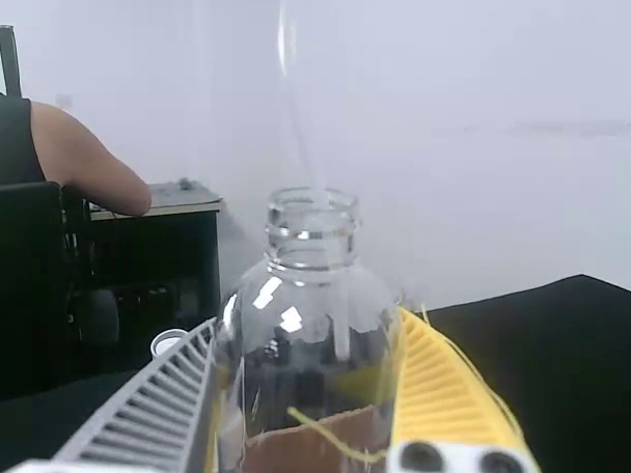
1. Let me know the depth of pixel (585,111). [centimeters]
71.0 cm
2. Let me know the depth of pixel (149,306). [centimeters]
175.0 cm
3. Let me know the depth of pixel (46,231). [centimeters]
62.8 cm
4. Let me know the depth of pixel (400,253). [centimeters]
113.6 cm
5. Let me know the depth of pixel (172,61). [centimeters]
191.6 cm
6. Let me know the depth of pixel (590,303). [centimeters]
64.5 cm
